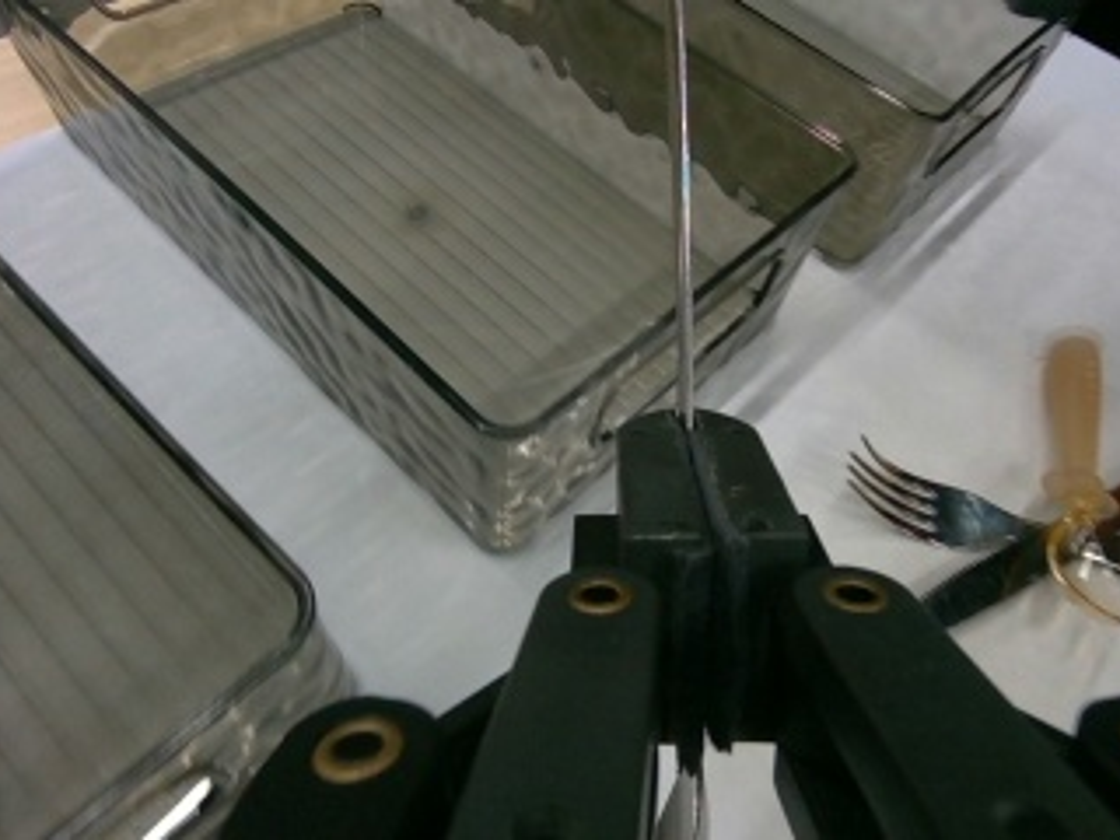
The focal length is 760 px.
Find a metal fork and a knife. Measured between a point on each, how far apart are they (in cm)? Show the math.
Metal fork: at (936, 512), depth ~ 25.9 cm
Knife: at (999, 575), depth ~ 24.6 cm
Difference across the image ~ 2.4 cm
Depth difference = 25.9 - 24.6 = 1.3 cm
Straight-line distance = sqrt(difference across the image**2 + depth difference**2) = sqrt(2.4**2 + 1.3**2) = 2.7 cm
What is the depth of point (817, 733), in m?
0.068
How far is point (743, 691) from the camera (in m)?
0.078
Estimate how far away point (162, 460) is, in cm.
22.9
